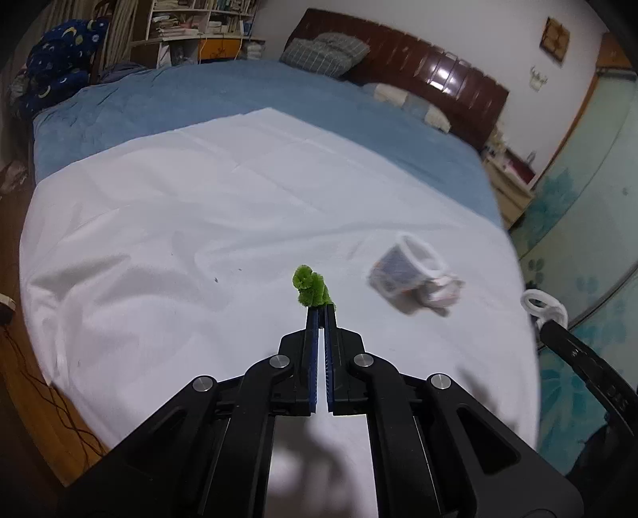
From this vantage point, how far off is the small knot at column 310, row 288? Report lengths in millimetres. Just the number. 117
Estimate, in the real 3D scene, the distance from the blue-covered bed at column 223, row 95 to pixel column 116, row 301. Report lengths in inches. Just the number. 29.9
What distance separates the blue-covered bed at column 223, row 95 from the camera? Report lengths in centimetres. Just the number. 63.4
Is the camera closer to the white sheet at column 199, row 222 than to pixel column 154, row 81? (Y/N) Y
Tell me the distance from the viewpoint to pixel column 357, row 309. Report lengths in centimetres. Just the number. 22.9
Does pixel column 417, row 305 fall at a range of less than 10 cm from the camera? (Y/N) N
